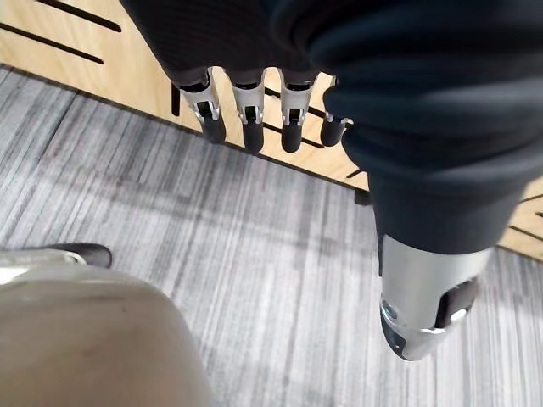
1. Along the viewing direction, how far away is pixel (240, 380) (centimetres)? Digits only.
54.1
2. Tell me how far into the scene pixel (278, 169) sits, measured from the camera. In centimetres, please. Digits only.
70.2
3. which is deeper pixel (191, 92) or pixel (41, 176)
pixel (41, 176)
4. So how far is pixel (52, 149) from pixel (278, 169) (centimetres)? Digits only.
49.9
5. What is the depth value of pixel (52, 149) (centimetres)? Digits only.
53.0
